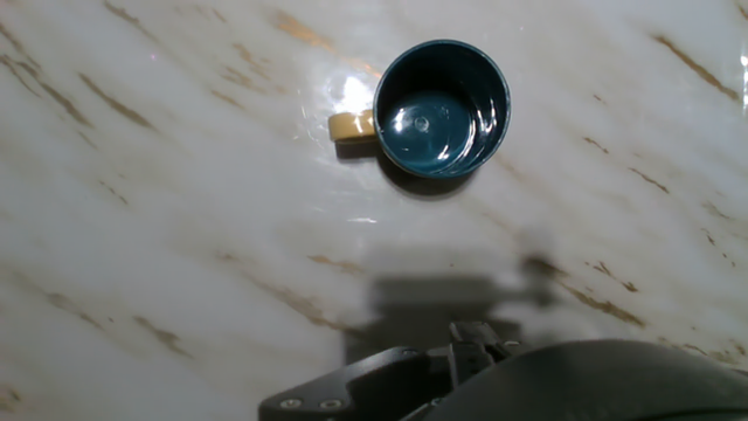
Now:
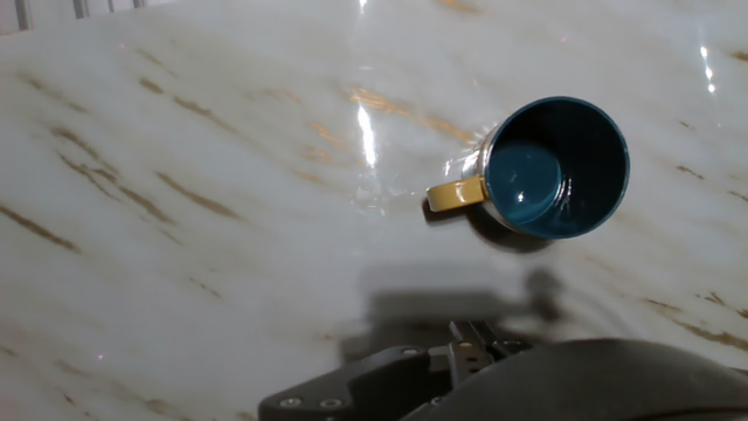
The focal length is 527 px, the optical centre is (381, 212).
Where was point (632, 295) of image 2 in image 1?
[524, 254]
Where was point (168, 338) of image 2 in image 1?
[72, 236]
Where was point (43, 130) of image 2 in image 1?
out of view
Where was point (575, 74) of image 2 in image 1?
[499, 33]
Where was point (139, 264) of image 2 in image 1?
[52, 161]
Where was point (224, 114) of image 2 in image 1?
[151, 24]
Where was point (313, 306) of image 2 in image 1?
[217, 225]
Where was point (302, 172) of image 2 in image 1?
[221, 92]
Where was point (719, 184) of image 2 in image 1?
[622, 159]
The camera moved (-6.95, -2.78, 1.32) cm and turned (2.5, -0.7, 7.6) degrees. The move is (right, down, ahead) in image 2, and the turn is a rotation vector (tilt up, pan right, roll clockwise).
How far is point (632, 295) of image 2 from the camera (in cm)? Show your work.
In image 1: (524, 254)
Lens distortion: small
With the camera's turn undone = (524, 254) rotated by (-2.5, 0.7, -7.6) degrees = (537, 257)
Shift in x = 537 - 632 = -95 px
Pixels from centre = 537 - 381 = 156 px
Depth = (focal length × move right - pixels from centre × move ahead) / shift = (527 × (-6.95) - 156 × 1.32) / (-95) = (-3662.65 - 205.92) / (-95) = -3868.57 / (-95) = 40.7 cm
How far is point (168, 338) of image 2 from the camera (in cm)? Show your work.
In image 1: (72, 236)
Lens distortion: small
With the camera's turn undone = (72, 236) rotated by (-2.5, 0.7, -7.6) degrees = (87, 299)
Shift in x = 87 - 168 = -81 px
Pixels from centre = 87 - 381 = -294 px
Depth = (focal length × move right - pixels from centre × move ahead) / shift = (527 × (-6.95) - (-294) × 1.32) / (-81) = (-3662.65 - (-388.08)) / (-81) = -3274.57 / (-81) = 40.4 cm
